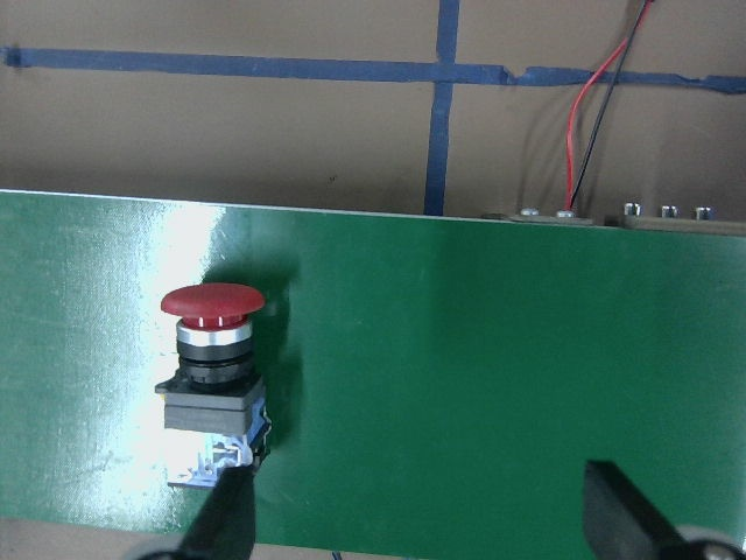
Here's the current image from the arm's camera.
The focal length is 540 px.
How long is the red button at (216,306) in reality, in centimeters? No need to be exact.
Approx. 4 centimeters
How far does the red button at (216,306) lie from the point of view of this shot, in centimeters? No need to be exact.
Approx. 20 centimeters
